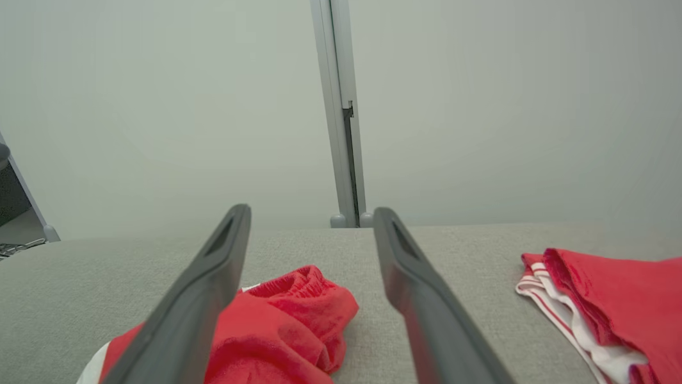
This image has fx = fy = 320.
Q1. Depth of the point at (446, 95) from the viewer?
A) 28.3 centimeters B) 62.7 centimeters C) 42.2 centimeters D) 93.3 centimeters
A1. B

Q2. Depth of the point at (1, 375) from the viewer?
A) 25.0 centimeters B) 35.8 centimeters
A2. A

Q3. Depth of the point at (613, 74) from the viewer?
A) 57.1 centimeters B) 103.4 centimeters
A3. A

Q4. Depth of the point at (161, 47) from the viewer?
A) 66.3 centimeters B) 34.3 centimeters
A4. A

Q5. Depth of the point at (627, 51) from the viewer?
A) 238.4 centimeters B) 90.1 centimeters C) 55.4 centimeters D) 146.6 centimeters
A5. C

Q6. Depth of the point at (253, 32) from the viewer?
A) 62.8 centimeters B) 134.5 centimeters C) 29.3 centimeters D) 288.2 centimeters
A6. A

